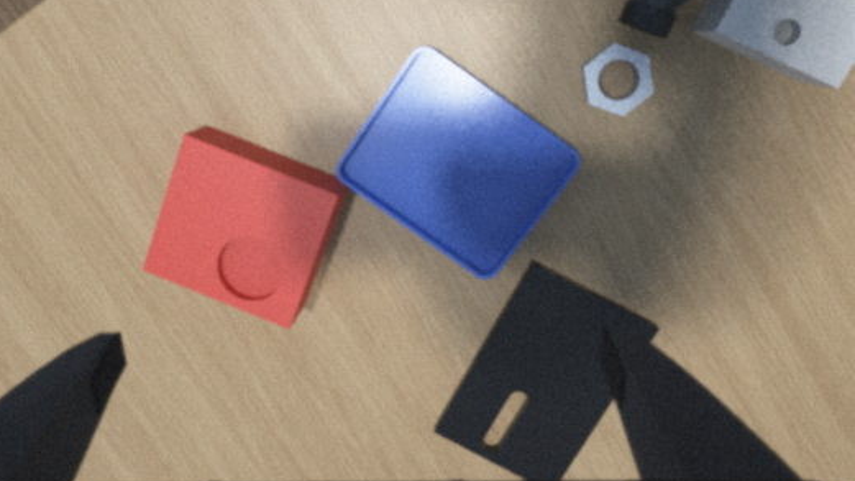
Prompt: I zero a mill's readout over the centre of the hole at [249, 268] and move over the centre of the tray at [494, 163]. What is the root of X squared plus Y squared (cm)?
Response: 14.5

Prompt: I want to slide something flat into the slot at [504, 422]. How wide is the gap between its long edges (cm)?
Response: 1.3

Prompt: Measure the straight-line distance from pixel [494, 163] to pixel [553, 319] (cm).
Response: 11.2

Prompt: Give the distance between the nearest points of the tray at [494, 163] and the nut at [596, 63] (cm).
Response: 2.8

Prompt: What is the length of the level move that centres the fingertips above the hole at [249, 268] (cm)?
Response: 14.6

